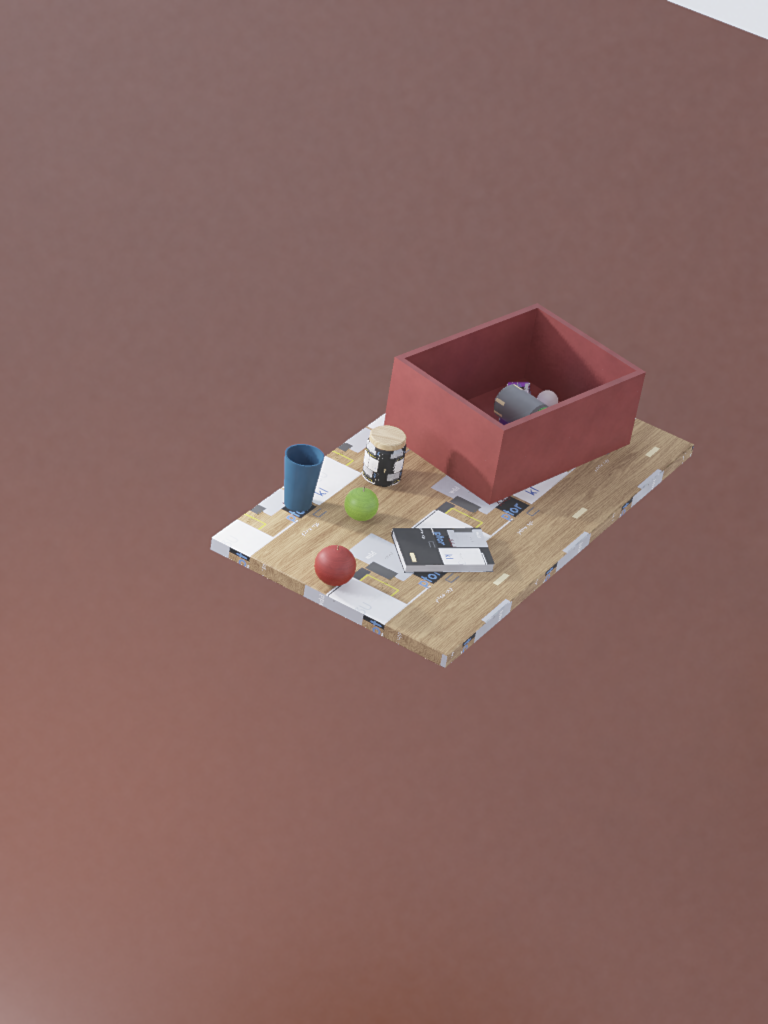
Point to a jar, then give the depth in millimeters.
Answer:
(384, 456), 5424 millimeters

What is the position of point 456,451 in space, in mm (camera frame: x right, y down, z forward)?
(139, -116, 5492)

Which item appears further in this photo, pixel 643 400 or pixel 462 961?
pixel 643 400

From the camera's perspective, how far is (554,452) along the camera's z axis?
5538 mm

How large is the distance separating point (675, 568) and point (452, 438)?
1568 millimetres

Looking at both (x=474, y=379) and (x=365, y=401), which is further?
(x=365, y=401)

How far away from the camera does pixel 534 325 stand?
5795 mm

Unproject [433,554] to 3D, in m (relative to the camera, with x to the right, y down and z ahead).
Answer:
(0.091, 0.078, 5.278)

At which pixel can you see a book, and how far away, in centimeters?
[442,550], 529.2 centimeters

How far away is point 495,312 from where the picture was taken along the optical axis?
7815 mm

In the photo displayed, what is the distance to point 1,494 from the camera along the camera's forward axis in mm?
6785

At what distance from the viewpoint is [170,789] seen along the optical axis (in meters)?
5.99

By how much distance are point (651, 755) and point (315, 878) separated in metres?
0.90

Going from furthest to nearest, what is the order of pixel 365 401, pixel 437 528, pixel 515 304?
pixel 515 304 → pixel 365 401 → pixel 437 528

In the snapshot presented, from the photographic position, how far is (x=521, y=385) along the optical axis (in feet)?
18.78

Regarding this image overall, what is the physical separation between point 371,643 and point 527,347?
0.99m

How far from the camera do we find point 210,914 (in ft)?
18.69

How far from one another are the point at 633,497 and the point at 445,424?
400 millimetres

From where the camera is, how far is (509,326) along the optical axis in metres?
5.74
